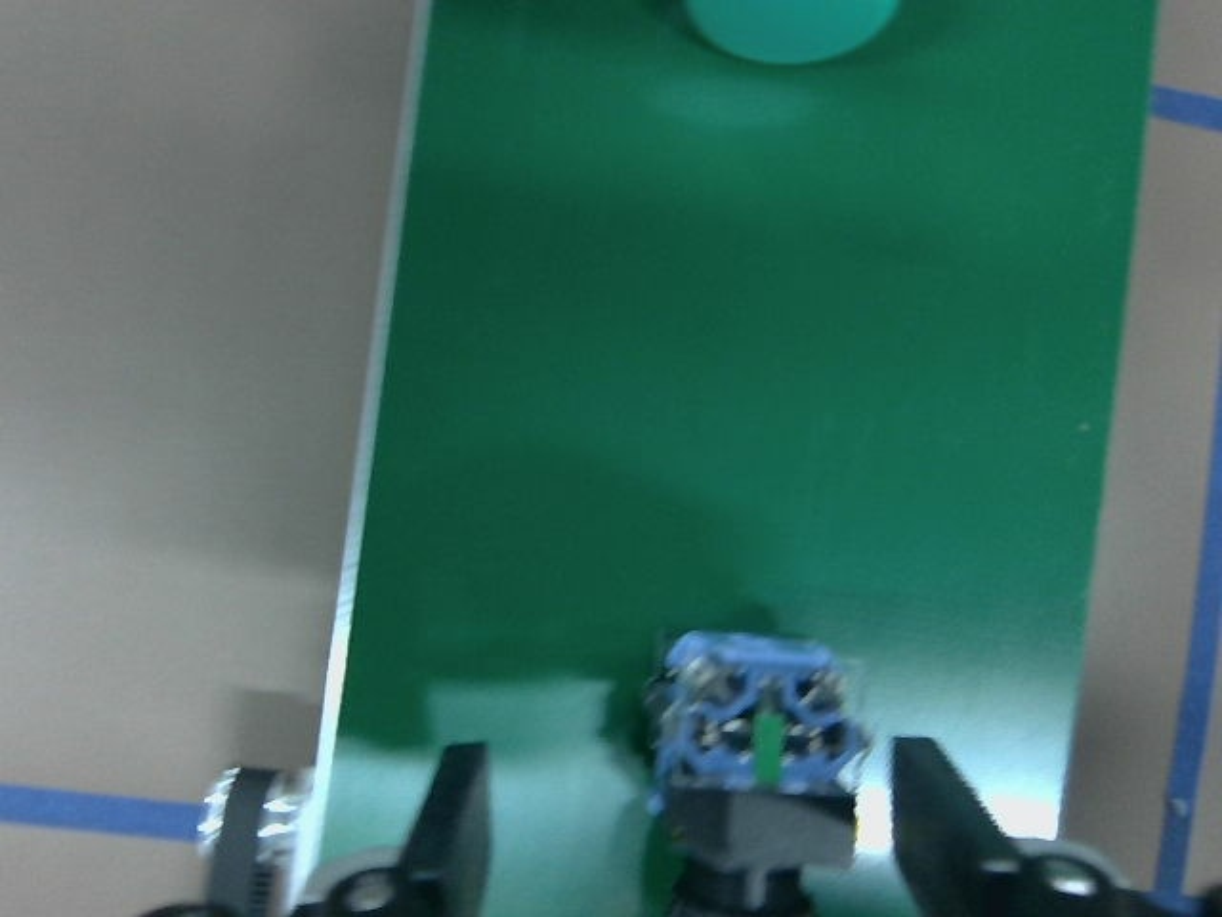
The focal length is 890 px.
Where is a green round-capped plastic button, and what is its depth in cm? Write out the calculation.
Pixel: (757, 29)
Opposite edges: (699, 32), (879, 32)
Span in pixels = 879 - 699 = 180 px
True span ≈ 3.6 cm
Distance = focal length × true span / span in pixels = 890 × 3.6 / 180 = 17.8 cm
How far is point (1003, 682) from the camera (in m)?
0.180
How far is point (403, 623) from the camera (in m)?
0.168
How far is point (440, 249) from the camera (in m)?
0.168
